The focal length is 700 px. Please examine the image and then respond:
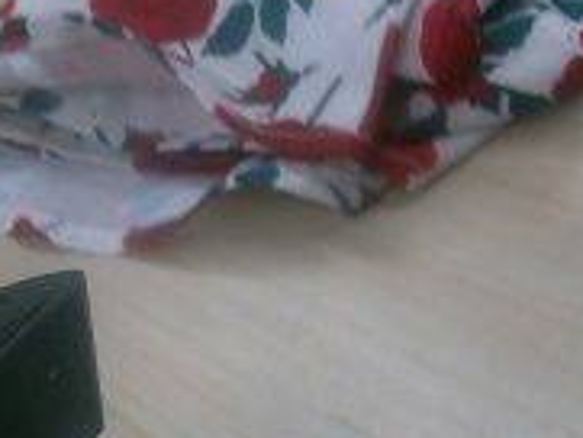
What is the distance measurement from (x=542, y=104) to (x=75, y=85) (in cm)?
12.1

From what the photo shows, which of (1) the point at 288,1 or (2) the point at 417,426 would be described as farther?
(1) the point at 288,1

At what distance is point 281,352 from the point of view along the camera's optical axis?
14.7 cm

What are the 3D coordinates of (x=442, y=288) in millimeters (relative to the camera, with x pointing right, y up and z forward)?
(32, -15, 147)

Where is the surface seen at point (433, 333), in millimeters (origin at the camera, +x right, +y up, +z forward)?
(29, -23, 140)

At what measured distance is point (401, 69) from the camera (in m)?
0.157

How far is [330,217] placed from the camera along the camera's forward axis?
0.554ft

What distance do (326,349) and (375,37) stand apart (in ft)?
0.227

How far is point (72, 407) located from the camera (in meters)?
0.083

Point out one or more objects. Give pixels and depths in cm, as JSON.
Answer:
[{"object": "cloth", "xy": [359, 4], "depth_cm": 16.3}]

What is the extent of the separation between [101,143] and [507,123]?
4.32 inches

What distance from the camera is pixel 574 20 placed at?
16.9 cm

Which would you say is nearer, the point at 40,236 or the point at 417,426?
the point at 417,426

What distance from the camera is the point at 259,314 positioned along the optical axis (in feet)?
0.510

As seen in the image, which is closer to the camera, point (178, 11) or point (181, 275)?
point (181, 275)

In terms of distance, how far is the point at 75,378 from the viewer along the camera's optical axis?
0.084m

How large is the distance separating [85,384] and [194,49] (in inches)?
5.29

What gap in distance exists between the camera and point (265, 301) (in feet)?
0.516
